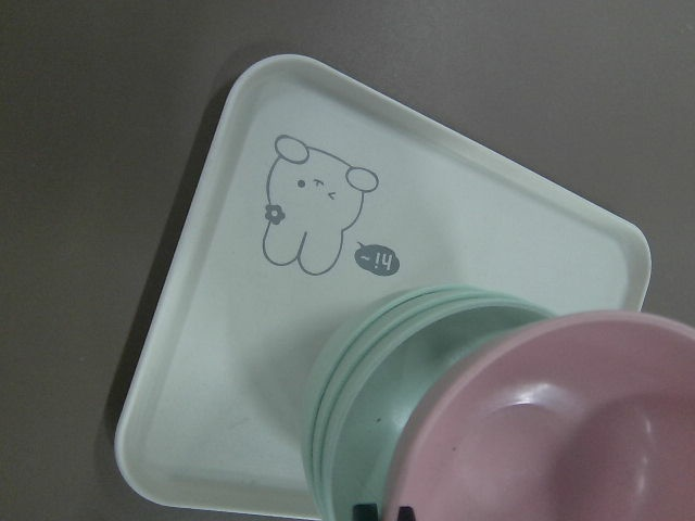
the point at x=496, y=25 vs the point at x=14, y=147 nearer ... The point at x=14, y=147.
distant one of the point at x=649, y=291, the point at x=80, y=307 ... The point at x=649, y=291.
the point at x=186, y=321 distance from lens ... 23.7cm.
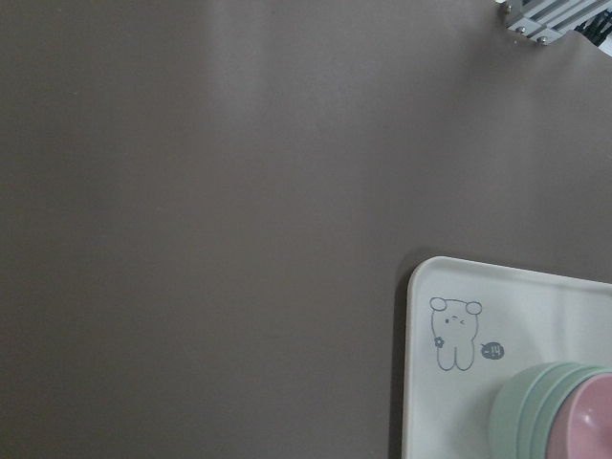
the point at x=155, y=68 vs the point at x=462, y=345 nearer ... The point at x=155, y=68.
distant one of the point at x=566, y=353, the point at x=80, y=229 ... The point at x=566, y=353.
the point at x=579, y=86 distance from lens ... 51.4cm.
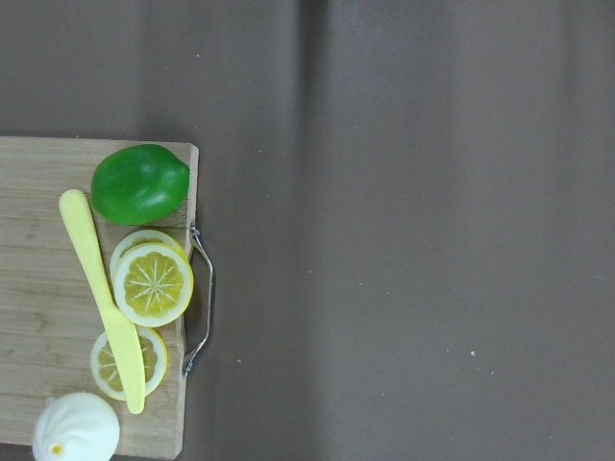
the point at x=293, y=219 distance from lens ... 34.2cm.
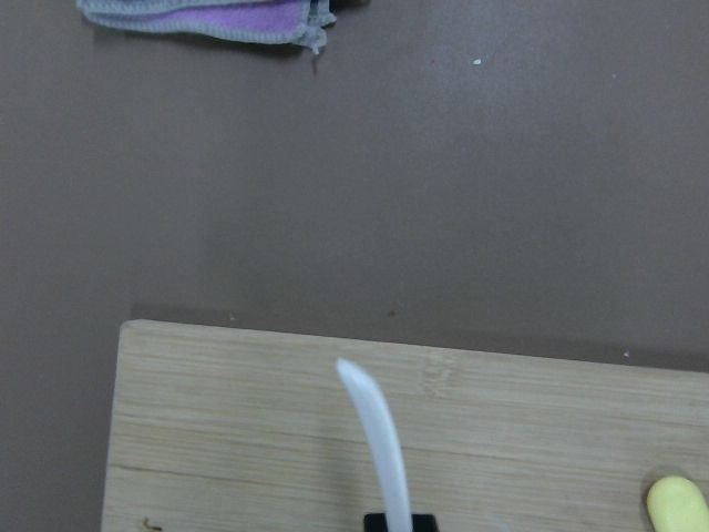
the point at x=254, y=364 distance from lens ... 22.2cm.
